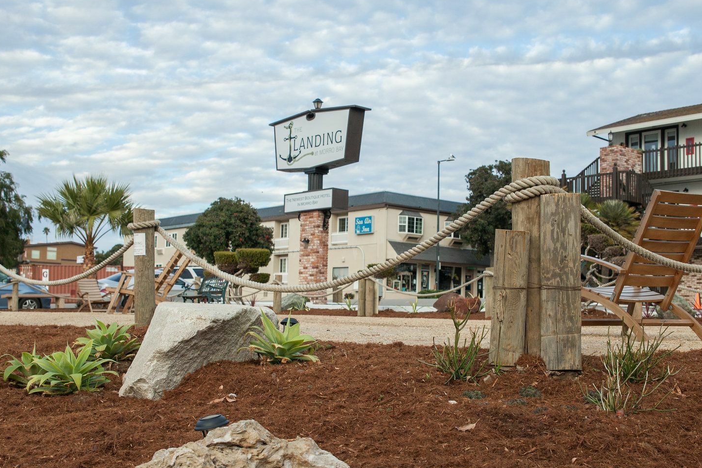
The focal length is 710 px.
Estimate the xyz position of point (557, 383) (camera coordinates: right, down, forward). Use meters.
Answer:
(1.15, 0.83, 3.89)

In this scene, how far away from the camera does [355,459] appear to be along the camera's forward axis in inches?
115

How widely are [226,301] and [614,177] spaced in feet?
62.9

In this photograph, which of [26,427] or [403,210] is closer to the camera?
[26,427]

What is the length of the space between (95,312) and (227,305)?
34.3 feet

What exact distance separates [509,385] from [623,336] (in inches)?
84.3

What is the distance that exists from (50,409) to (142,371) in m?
0.54

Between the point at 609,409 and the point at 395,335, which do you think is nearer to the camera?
the point at 609,409

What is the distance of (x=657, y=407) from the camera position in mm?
3524

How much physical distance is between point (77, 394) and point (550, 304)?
9.36ft

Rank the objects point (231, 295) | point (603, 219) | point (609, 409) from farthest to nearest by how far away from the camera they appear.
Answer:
point (603, 219) > point (231, 295) > point (609, 409)

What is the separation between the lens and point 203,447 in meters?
2.44

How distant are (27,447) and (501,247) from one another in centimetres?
263

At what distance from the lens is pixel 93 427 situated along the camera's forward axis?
3.45 metres

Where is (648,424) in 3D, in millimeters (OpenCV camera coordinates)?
(1420, 908, 3292)

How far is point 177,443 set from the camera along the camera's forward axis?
3.18 m

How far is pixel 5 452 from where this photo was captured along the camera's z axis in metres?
3.19

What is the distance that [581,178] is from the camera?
1144 inches

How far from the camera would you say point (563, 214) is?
4080 millimetres

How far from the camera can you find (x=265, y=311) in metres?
5.38

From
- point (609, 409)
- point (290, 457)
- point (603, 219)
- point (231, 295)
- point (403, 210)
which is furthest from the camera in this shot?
point (403, 210)

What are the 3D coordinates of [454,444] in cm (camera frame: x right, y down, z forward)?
(45, 91, 303)

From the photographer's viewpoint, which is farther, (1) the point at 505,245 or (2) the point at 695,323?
(2) the point at 695,323
